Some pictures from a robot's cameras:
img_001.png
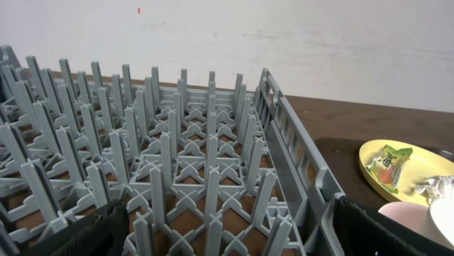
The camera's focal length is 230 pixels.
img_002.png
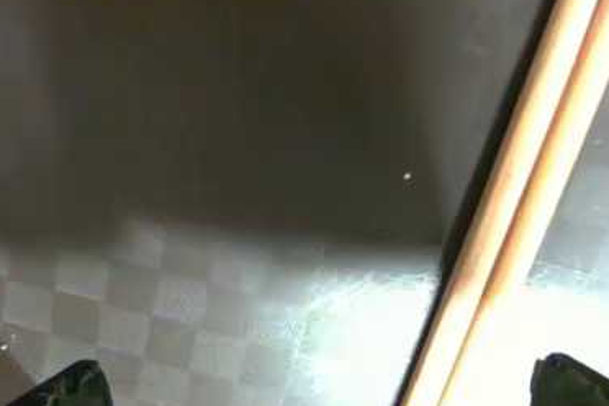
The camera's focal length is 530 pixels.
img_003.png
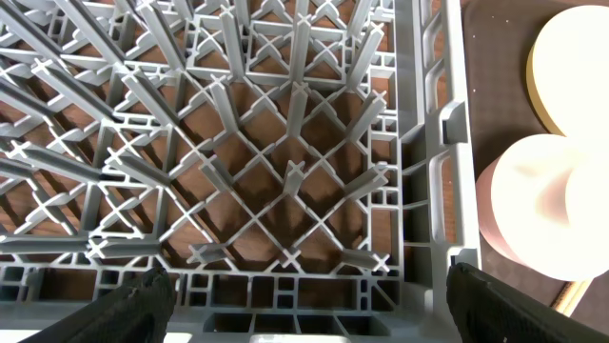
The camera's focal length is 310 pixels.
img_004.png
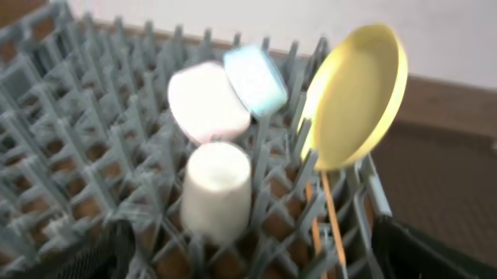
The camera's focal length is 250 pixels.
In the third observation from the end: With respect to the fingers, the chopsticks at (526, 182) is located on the right.
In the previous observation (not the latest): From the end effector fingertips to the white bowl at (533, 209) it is 21.3 centimeters.
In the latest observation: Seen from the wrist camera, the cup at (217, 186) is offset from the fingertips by 2.7 centimeters left.
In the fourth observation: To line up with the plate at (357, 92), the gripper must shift right.
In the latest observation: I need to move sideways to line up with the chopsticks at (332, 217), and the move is 9.9 centimeters right.
